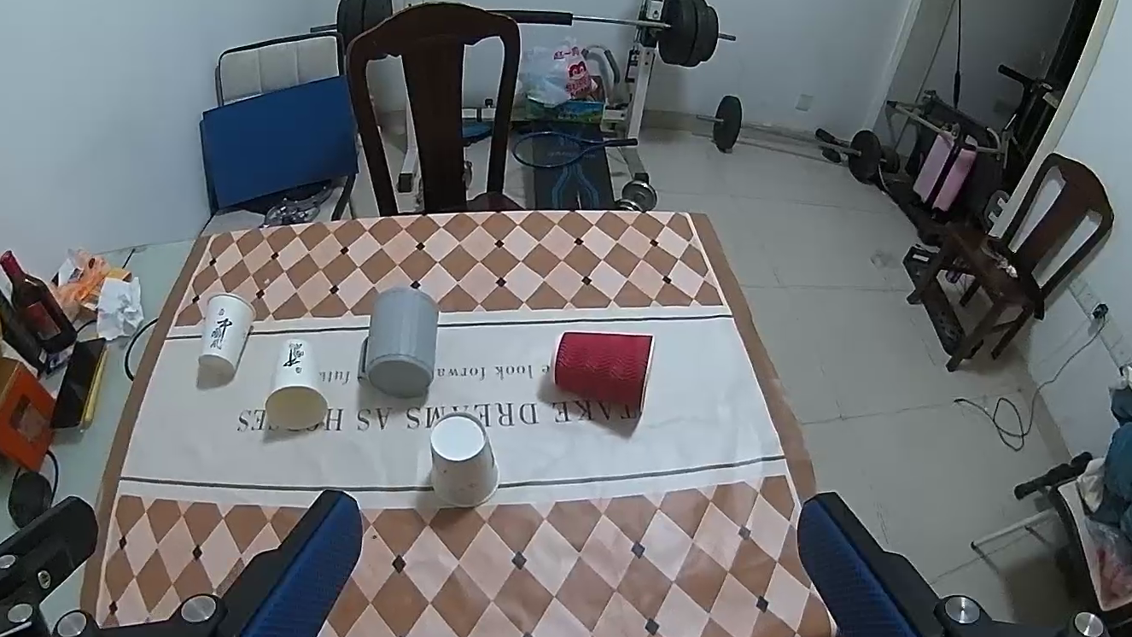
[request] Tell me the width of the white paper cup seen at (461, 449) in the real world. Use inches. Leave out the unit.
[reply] 2.4
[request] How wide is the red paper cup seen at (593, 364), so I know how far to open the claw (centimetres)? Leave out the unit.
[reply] 10.5
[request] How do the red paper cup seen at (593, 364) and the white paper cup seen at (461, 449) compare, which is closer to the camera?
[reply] white paper cup
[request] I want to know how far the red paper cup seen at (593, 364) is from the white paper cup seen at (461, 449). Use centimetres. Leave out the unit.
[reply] 18.4
